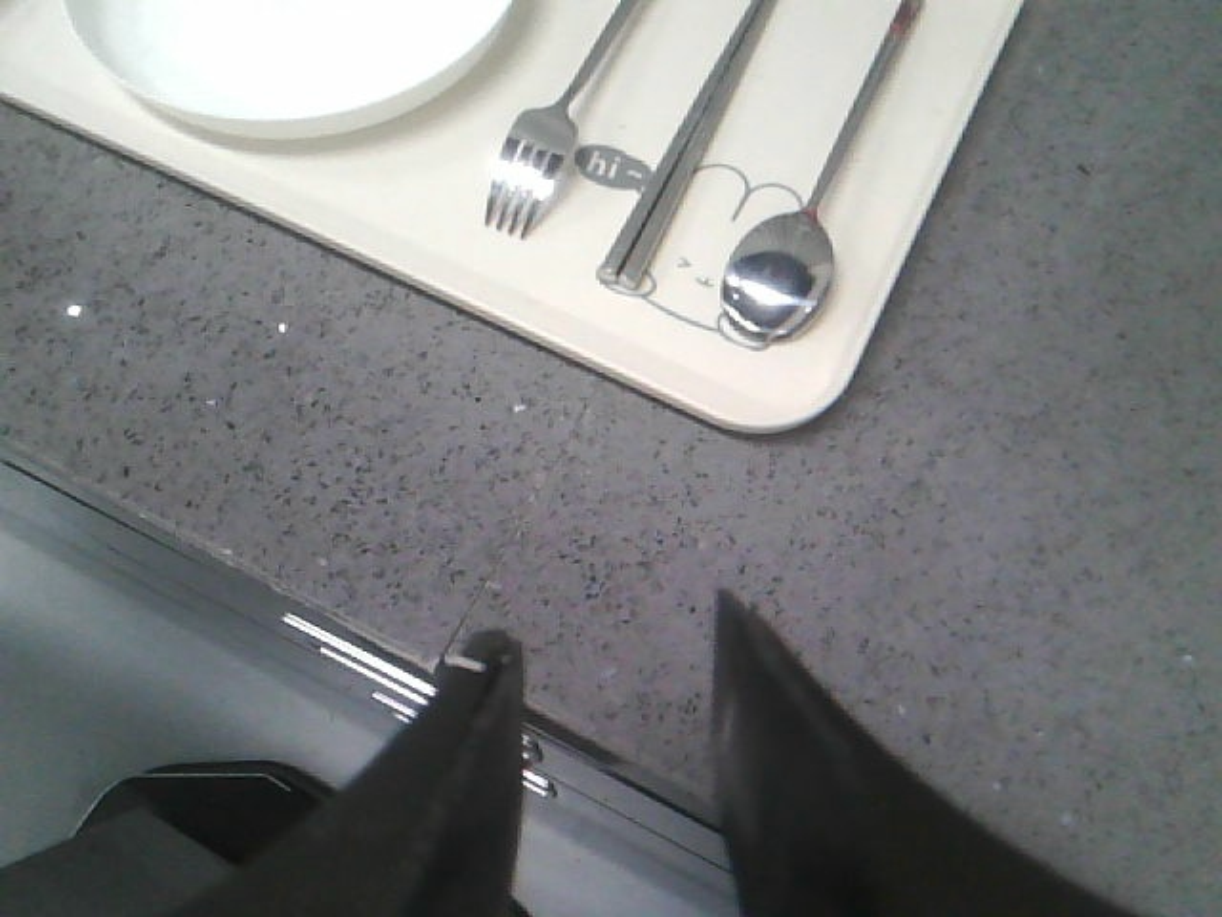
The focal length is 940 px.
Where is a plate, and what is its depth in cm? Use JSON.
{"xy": [249, 67], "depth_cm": 37.2}
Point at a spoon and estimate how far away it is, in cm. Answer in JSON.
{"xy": [783, 266], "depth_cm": 32.8}
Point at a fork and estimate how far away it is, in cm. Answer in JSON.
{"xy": [541, 142], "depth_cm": 34.8}
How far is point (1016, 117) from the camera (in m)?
0.374
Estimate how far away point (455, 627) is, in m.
0.283
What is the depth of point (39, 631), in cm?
100.2
